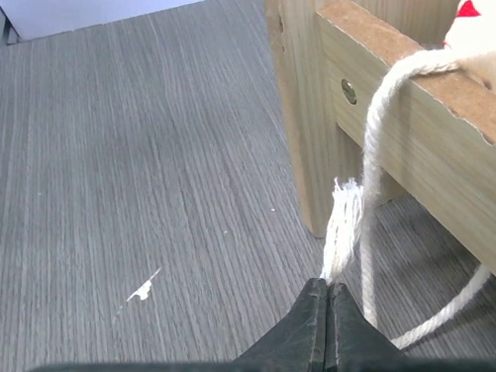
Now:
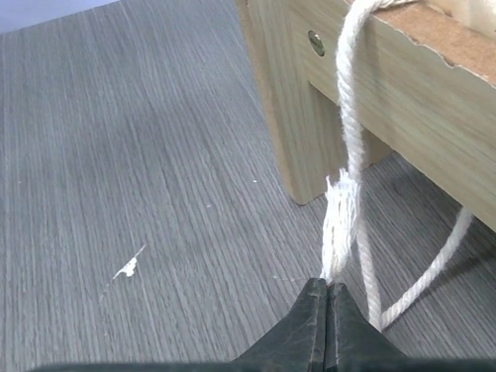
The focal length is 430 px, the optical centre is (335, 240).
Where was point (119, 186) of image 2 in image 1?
[137, 205]
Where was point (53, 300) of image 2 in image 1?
[66, 319]
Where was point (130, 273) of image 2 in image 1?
[144, 296]
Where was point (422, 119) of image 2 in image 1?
[453, 183]
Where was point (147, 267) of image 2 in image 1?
[161, 291]
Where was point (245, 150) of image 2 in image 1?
[264, 177]
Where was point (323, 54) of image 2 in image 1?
[355, 103]
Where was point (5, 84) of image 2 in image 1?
[31, 92]
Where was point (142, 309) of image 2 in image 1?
[154, 334]
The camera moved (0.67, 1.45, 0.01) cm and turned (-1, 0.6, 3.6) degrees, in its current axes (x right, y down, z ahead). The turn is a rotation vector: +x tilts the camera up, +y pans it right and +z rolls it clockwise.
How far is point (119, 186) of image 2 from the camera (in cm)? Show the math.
In image 1: (137, 205)
Lens distortion: small
Without the rotation = (137, 205) rotated by (1, -0.6, -3.6) degrees = (129, 210)
Disparity in y = 210 − 186 = 24 px
Pixels from centre = 210 − 240 = -30 px
Depth = (focal length × move down − pixels from centre × move ahead) ÷ disparity = (430 × 1.45 − (-30) × 0.01) ÷ 24 = (623.5 − (-0.3)) ÷ 24 = 623.8 ÷ 24 = 26.0 cm
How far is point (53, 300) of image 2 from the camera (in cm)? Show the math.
In image 1: (66, 319)
Lens distortion: small
Without the rotation = (66, 319) rotated by (1, -0.6, -3.6) degrees = (66, 329)
Disparity in y = 329 − 300 = 29 px
Pixels from centre = 329 − 240 = 89 px
Depth = (focal length × move down − pixels from centre × move ahead) ÷ disparity = (430 × 1.45 − 89 × 0.01) ÷ 29 = (623.5 − 0.89) ÷ 29 = 622.61 ÷ 29 = 21.5 cm
